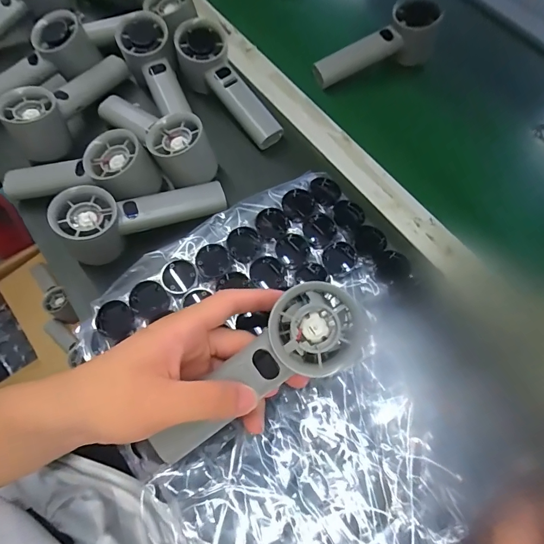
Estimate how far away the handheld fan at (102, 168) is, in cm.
39.8
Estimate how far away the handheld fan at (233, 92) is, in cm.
43.2
